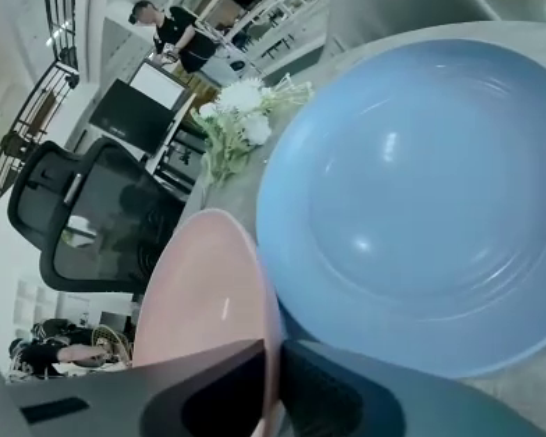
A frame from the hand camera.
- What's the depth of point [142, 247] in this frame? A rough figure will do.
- About 25 in.
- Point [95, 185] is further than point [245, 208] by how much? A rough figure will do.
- About 10 in.
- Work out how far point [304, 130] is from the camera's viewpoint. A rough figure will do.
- About 8 in.
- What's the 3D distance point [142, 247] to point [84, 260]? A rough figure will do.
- About 8 in.
